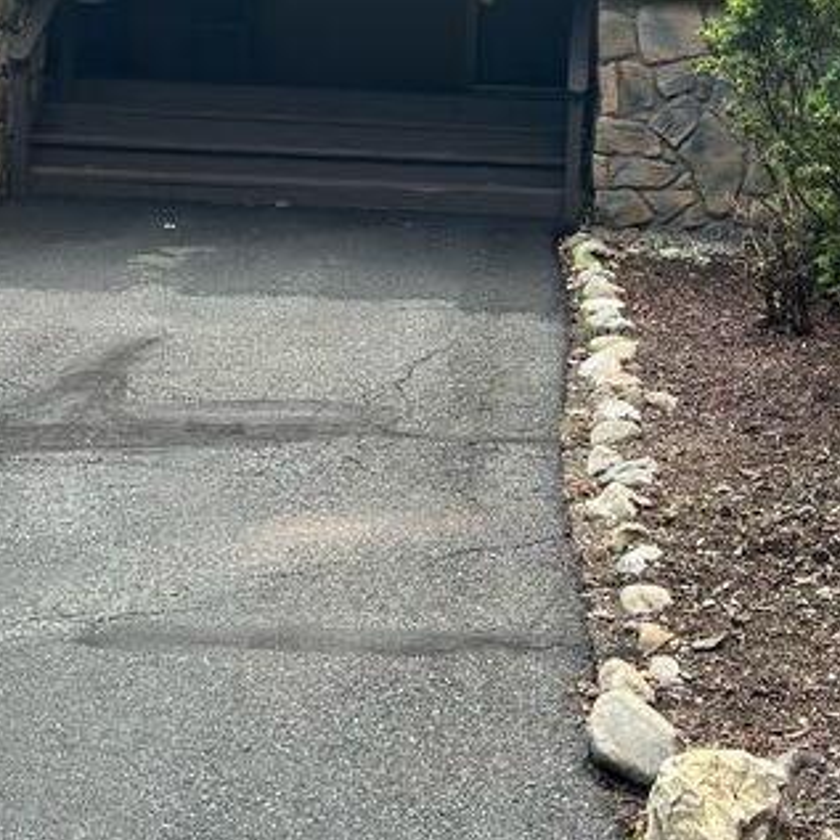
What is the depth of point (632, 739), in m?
2.955
